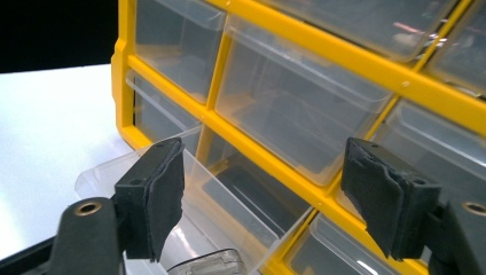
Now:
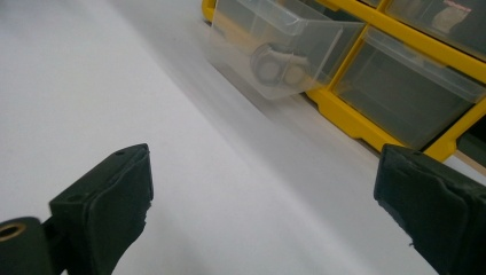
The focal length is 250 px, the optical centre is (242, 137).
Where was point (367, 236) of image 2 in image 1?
out of view
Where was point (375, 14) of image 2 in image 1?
[322, 201]
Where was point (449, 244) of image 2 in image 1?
on the gripper
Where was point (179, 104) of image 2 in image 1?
out of view
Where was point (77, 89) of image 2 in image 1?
out of view
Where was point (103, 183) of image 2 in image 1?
on the gripper
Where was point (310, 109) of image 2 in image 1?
out of view
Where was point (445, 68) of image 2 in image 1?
out of view
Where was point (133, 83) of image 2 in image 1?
out of view
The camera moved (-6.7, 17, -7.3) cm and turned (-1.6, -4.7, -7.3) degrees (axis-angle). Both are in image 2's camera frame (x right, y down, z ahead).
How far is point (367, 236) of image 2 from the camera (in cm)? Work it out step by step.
In image 1: out of view, so can't triangulate
Depth ~ 18.6 cm
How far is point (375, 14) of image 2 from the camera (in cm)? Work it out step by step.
In image 1: (322, 201)
Lens distortion: small
With the camera's turn undone = (322, 201) rotated by (1.6, 4.7, 7.3) degrees = (336, 207)
Shift in y = 207 - 14 = 193 px
Pixels from centre = 207 - 137 = 70 px
Depth = (focal length * move down - pixels from centre * move ahead) / shift = (250 * 17 - 70 * (-7.3)) / 193 = (4250 - (-511)) / 193 = 4761 / 193 = 24.7 cm
